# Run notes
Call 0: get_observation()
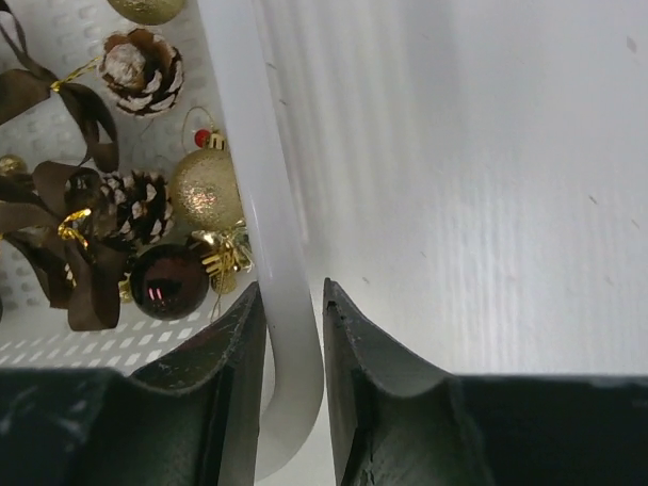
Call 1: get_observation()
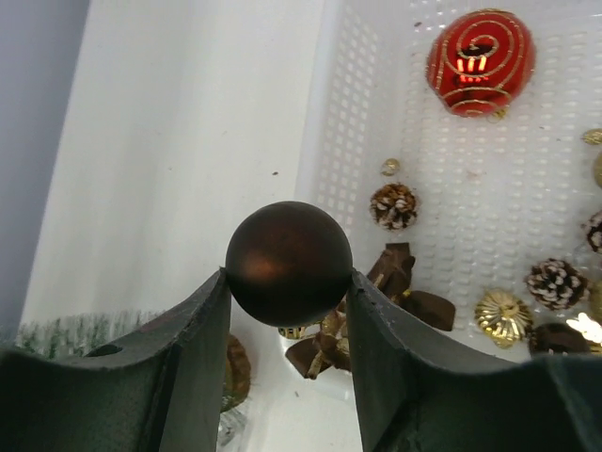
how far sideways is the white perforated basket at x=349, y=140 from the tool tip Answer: right: 45 mm
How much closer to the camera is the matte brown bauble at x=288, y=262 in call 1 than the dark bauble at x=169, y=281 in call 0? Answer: 51 mm
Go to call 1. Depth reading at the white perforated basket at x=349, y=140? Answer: 313 mm
